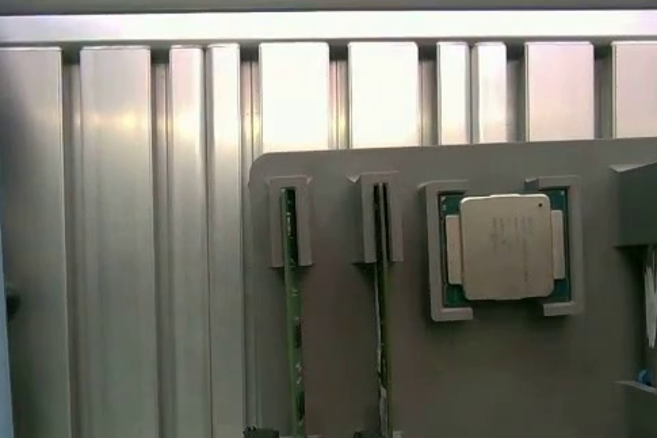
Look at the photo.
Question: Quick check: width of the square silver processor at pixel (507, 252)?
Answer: About 1.5 in, judging by the image.

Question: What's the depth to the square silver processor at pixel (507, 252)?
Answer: I'd estimate 8.6 in.

